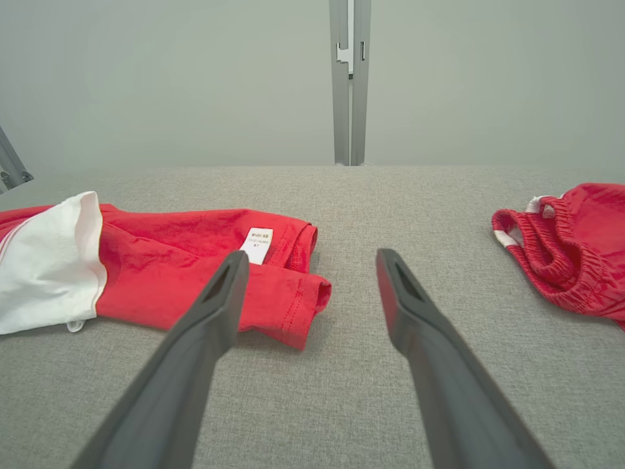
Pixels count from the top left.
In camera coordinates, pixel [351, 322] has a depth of 25.8 centimeters.
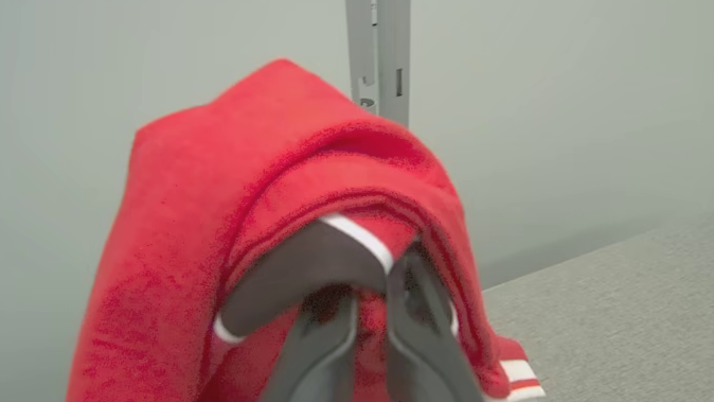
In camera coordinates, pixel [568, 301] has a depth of 49.4 centimeters.
